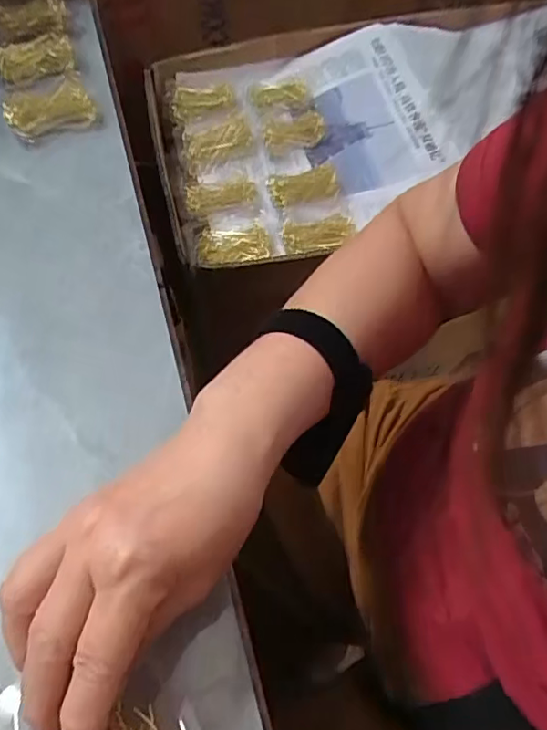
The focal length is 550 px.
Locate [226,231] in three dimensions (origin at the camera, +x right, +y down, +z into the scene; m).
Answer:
(-0.047, -0.134, 0.556)

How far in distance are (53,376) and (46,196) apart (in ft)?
0.57

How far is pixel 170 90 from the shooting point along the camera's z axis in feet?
2.16

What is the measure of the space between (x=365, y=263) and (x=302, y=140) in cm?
33.7

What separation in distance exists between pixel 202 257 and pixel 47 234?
0.17 m

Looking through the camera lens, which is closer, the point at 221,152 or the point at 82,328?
the point at 82,328

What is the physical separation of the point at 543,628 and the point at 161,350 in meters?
0.26

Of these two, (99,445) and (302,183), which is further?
(302,183)

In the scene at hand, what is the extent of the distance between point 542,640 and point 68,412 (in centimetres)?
27.9

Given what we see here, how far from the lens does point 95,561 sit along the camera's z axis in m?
0.21

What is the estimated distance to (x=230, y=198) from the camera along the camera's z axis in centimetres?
57.2

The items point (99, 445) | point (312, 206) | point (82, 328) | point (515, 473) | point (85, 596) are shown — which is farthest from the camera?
point (312, 206)

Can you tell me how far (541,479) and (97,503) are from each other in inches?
7.35

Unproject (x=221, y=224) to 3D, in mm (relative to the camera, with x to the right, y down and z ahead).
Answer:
(-52, -143, 565)

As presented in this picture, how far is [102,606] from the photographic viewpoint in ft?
0.68

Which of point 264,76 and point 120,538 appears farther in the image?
point 264,76

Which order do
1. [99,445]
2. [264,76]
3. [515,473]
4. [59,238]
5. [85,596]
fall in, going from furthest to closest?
[264,76], [59,238], [99,445], [515,473], [85,596]

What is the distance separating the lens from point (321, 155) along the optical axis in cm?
59.8

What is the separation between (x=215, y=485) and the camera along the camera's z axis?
9.42 inches

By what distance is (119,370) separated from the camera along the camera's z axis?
347mm

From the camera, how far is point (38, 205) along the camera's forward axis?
0.43 metres

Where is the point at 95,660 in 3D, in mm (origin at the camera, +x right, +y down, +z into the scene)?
(-66, 109, 206)

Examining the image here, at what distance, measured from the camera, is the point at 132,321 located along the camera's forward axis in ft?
1.20
